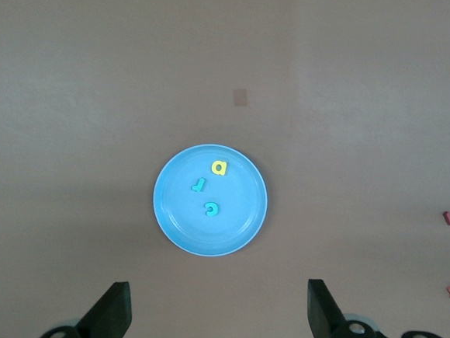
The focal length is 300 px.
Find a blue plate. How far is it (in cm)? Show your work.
Pixel: (210, 190)
Edge pixels: (154, 200), (267, 200)
Apparent size = 267 - 154 = 113 px
Actual size: about 19.7 cm
Distance = focal length * actual size / apparent size = 300 * 19.7 / 113 = 52.3 cm
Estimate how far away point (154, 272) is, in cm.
55.8
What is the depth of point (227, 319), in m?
0.570
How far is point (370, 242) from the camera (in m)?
0.561
